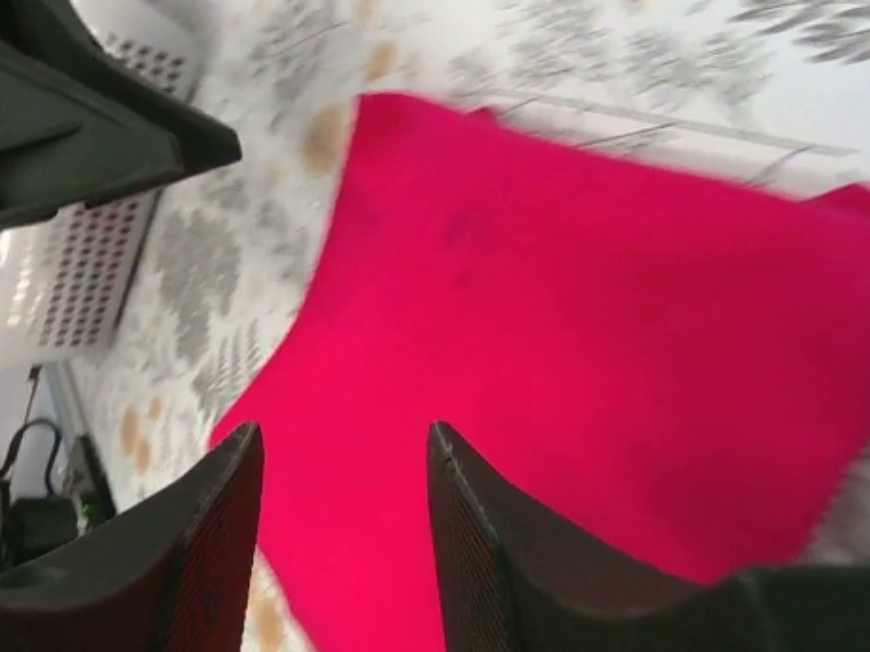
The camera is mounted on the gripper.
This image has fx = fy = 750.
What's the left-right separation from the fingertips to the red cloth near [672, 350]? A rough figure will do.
Approximately 9 cm right.

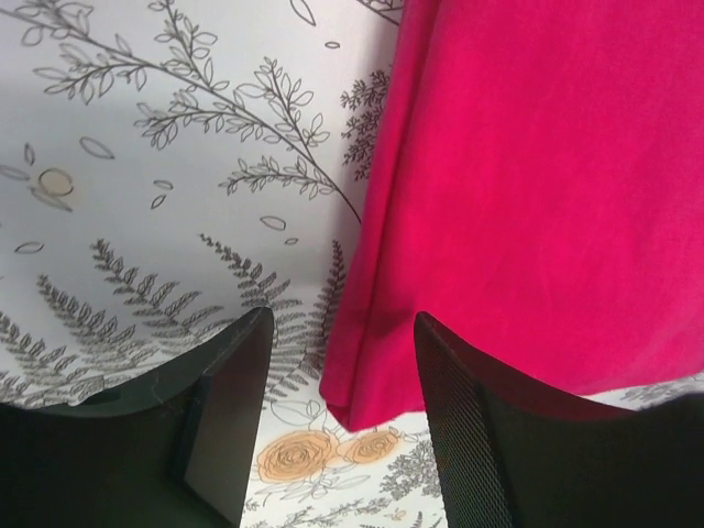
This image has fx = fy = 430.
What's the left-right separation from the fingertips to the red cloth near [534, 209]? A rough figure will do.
Approximately 6 cm right.

